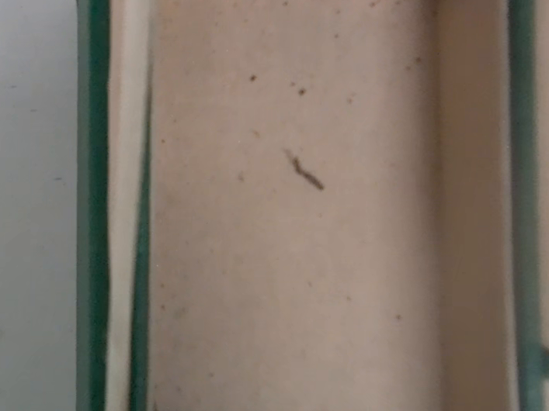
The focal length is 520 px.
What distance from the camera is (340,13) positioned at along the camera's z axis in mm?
102

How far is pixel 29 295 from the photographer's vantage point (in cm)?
12.3

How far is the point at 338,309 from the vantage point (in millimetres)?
109

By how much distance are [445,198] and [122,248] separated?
6.5 centimetres

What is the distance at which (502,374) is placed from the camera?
110 mm

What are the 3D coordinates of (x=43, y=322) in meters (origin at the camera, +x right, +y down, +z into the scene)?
(-0.058, 0.028, 0.125)

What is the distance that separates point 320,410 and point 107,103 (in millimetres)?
68

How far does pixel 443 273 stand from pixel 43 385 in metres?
0.093

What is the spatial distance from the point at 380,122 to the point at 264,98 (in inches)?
0.89

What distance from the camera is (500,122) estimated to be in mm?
103

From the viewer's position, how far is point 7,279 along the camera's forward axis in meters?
0.121

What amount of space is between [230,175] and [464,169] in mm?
42

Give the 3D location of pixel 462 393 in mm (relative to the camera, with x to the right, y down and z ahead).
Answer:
(32, 32, 116)

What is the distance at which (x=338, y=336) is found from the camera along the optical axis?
10.9 centimetres

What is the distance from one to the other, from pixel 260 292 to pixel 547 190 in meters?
0.051

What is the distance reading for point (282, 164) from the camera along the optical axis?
0.336 feet

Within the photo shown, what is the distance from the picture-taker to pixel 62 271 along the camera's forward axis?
0.126 metres

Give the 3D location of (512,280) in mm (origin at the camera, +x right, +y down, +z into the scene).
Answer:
(38, 11, 106)
